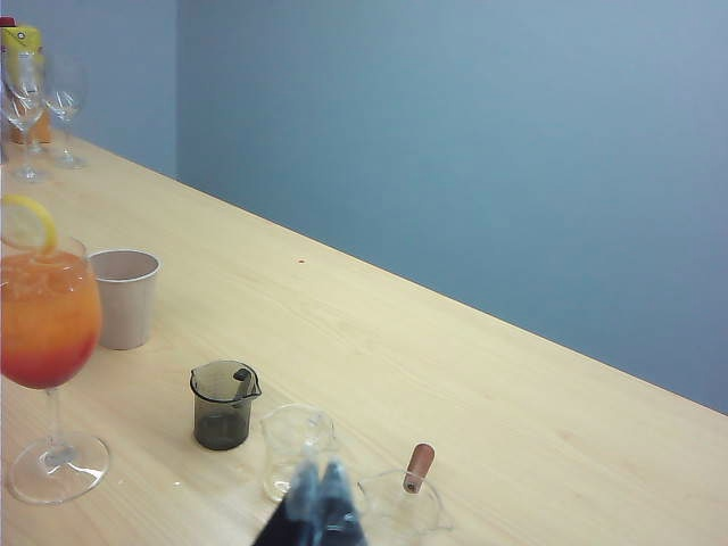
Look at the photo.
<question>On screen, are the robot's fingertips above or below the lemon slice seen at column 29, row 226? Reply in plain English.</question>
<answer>The robot's fingertips appear below the lemon slice seen at column 29, row 226 in the shot.</answer>
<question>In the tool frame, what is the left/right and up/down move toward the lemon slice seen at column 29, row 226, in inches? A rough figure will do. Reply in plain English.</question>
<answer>The alignment correction needed for the lemon slice seen at column 29, row 226 in the tool frame is 9 inches left and 3 inches down.</answer>
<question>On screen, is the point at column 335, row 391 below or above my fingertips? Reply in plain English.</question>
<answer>The point at column 335, row 391 appears above the fingertips in the photo.</answer>
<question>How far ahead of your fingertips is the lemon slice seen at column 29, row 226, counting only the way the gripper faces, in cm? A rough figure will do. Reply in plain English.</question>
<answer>The gripper's remaining advance to be level with the lemon slice seen at column 29, row 226 is 25 centimeters.</answer>
